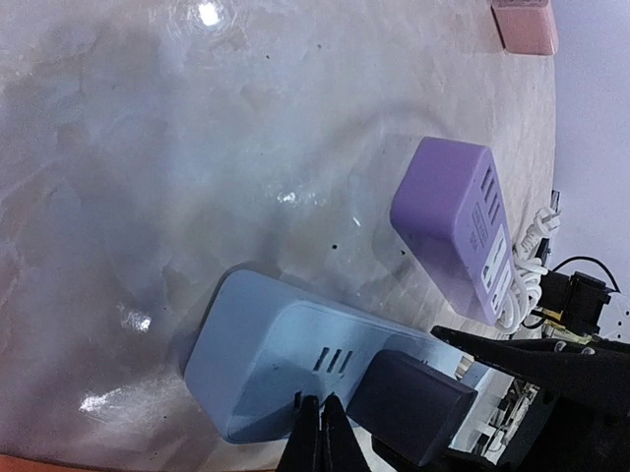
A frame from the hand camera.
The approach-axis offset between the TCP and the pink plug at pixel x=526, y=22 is 159 mm.
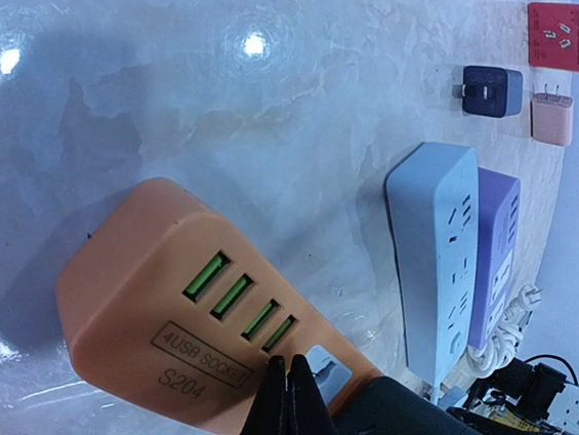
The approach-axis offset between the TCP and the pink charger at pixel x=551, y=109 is 208 mm.
